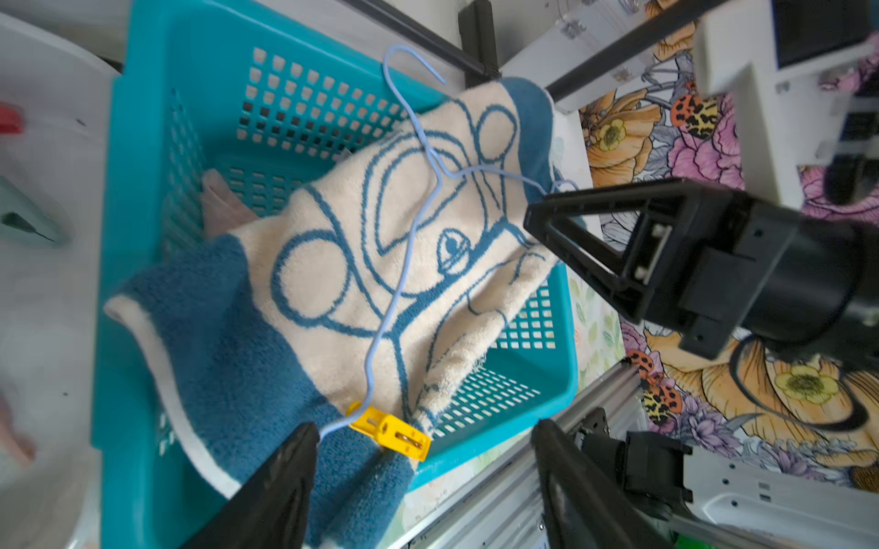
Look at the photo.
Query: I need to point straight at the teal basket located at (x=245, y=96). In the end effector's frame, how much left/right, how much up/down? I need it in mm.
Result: 122 to the left; 90 up
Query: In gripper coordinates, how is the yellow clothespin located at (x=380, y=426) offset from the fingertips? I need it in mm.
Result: 25 to the left; 50 down; 42 forward
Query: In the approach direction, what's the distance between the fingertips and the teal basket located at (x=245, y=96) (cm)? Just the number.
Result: 16.8
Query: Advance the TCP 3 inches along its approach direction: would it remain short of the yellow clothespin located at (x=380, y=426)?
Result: No
